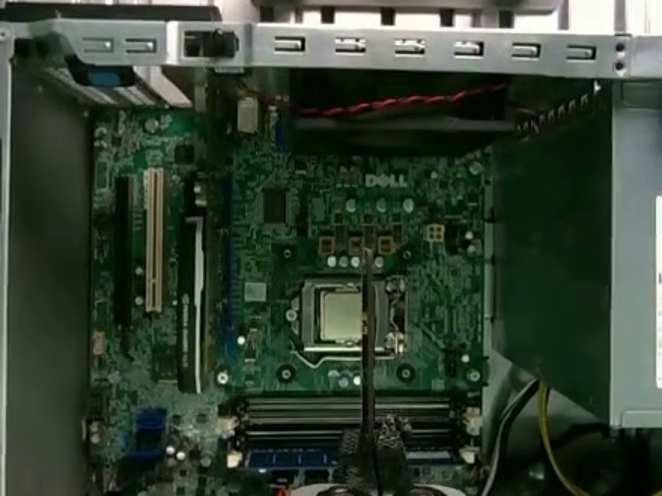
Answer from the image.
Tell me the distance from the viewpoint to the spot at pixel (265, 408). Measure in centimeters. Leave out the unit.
37.5
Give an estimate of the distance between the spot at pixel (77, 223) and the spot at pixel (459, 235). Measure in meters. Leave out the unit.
0.234
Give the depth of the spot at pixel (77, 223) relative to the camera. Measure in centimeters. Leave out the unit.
35.2
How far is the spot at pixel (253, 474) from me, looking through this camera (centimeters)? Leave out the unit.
37.3
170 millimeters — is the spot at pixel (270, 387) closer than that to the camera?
no
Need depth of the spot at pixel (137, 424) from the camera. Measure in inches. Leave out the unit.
14.3
